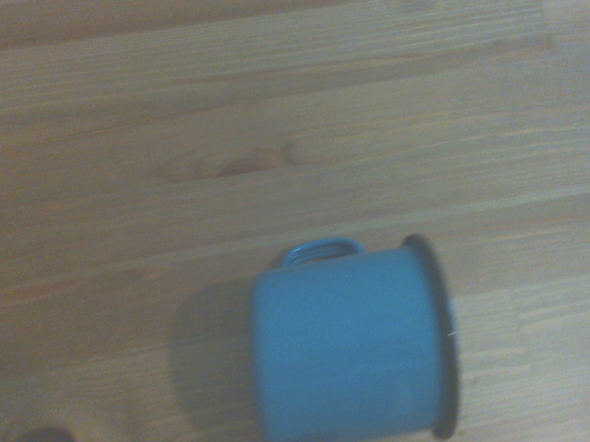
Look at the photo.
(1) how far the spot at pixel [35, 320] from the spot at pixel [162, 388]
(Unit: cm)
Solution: 7.8cm
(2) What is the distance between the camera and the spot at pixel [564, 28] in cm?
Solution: 37.1cm
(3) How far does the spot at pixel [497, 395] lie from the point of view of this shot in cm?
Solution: 29.9cm
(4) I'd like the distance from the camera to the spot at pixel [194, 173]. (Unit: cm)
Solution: 33.1cm
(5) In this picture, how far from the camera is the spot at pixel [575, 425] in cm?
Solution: 29.5cm
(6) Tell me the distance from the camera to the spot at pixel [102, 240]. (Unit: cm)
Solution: 31.6cm
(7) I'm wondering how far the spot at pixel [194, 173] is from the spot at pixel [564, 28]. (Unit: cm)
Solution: 26.1cm
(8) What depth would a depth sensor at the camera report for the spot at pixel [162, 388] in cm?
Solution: 29.3cm
